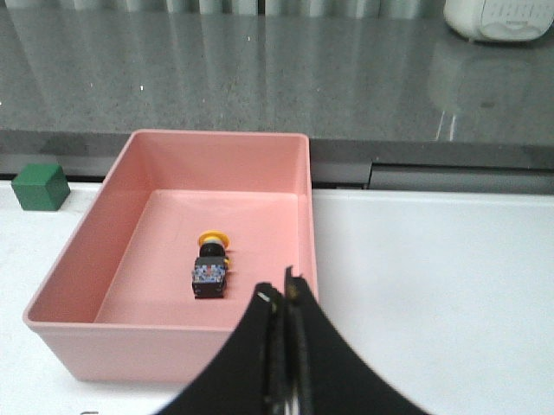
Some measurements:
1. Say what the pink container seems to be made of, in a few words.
Smooth, opaque plastic
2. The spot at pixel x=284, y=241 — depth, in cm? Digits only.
55.6
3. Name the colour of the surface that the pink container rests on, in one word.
White
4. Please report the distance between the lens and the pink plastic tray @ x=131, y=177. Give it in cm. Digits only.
55.5
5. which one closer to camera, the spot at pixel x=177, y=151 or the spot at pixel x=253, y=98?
spot at pixel x=177, y=151
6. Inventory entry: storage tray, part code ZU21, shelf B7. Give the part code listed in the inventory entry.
ZU21
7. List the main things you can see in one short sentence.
There is a pink tray holding a small black and yellow object, a green block, a white appliance at the back, and a dark gripper in front.
